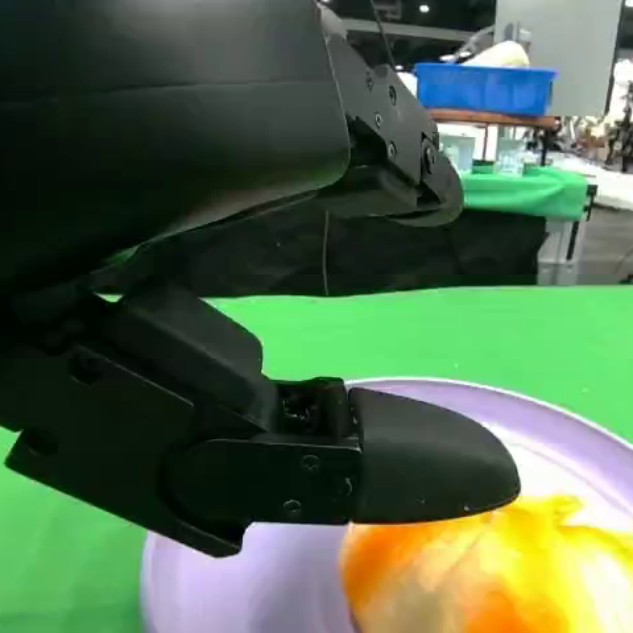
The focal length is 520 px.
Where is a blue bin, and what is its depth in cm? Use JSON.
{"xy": [451, 86], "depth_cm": 90.4}
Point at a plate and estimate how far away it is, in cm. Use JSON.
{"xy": [281, 586], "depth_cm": 16.9}
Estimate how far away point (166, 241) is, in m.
0.792
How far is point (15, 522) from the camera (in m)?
0.203
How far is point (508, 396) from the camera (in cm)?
25.5
